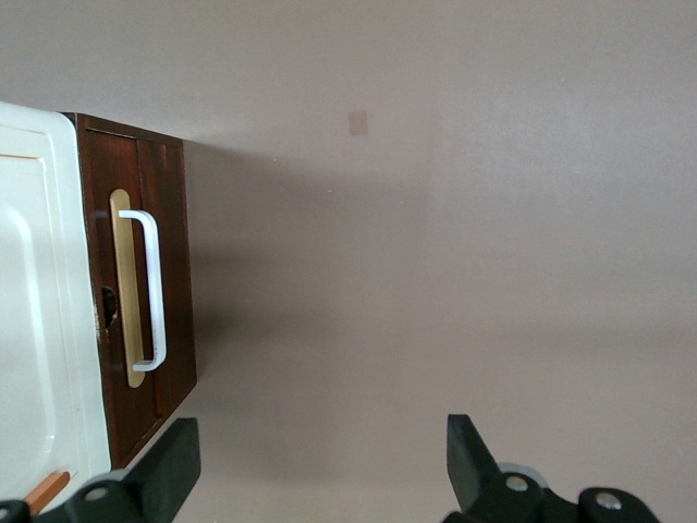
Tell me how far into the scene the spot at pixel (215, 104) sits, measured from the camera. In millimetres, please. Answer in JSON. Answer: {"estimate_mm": 531}
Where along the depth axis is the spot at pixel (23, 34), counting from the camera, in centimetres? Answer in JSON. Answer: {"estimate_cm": 52.3}
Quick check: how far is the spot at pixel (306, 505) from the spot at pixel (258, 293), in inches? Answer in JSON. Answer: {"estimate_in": 13.6}
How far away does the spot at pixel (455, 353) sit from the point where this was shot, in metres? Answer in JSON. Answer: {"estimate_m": 0.588}
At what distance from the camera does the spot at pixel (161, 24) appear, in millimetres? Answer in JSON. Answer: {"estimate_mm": 514}
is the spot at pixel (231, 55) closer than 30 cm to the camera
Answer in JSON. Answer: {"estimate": false}
